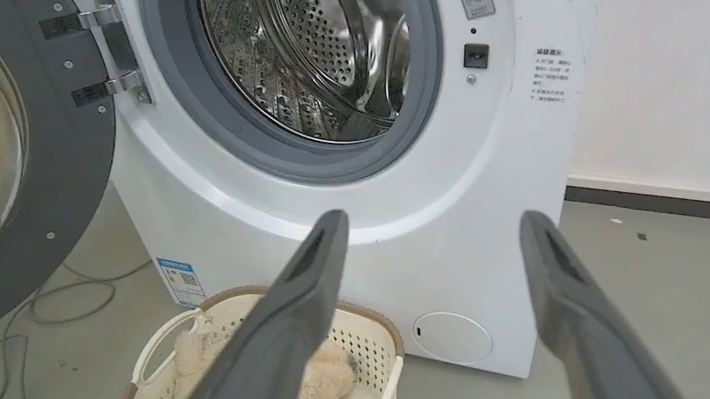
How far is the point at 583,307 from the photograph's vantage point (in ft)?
0.24

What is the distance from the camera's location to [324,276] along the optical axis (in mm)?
93

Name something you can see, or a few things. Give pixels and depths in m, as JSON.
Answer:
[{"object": "door", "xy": [67, 151], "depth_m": 0.516}]

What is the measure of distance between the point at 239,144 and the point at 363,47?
374 mm

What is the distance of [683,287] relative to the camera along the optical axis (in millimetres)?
708

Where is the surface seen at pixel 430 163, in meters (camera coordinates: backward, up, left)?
(-0.470, 0.040, -0.082)

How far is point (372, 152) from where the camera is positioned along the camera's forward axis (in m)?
0.49

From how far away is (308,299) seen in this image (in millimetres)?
86

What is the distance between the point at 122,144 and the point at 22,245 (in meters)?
0.17

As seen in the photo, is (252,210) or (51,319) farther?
(51,319)

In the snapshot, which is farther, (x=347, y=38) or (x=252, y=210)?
(x=347, y=38)

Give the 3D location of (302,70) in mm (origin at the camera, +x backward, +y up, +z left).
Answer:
(-876, 253, 101)

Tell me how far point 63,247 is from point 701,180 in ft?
3.57

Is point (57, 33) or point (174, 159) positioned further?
point (174, 159)

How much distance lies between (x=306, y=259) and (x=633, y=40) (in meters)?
0.87

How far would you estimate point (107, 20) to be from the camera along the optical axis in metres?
0.52

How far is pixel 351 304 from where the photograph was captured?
589 mm

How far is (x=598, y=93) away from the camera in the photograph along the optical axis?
0.80 meters
